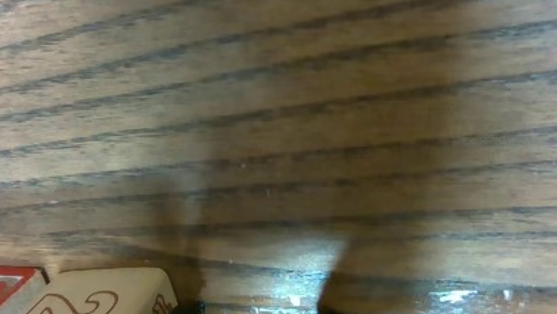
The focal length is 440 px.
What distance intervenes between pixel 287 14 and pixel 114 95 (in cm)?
3.7

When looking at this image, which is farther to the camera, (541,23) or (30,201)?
(30,201)

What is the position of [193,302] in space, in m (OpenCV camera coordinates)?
(-0.020, 0.034, 0.100)

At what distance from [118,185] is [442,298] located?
0.230 feet

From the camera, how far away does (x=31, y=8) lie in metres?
0.08

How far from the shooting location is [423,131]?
0.251 feet

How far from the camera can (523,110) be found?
0.07 meters

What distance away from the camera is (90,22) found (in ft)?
0.26

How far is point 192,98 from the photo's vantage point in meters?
0.08

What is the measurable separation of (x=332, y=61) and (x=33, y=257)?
0.277 feet

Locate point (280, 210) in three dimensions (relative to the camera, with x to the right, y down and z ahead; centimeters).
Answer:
(0.0, 1.1, 8.7)

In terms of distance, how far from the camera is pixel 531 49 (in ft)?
0.23

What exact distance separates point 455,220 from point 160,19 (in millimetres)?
64

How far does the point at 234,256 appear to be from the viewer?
0.306 feet

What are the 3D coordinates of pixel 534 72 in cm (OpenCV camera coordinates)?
(4.0, -1.3, 7.0)

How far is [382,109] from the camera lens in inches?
3.01

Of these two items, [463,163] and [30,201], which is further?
[30,201]

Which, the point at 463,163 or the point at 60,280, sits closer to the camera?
the point at 463,163

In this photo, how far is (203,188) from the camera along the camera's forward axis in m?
0.09

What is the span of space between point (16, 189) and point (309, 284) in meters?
0.07

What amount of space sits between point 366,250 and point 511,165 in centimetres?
3.0
